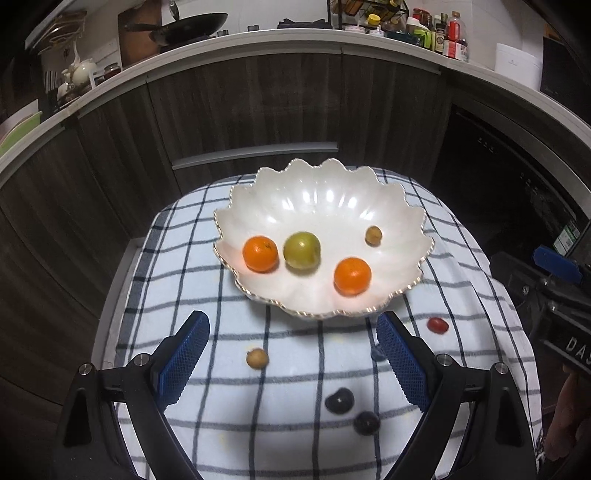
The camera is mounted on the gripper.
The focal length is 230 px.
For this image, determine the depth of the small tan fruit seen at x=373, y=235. ~308 millimeters
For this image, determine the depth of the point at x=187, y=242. ~343 millimeters
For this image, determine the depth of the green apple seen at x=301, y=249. ~271 millimeters
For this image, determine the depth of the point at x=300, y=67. ~488 millimeters
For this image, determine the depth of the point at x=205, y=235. ~352 millimeters
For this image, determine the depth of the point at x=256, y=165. ~736 millimeters
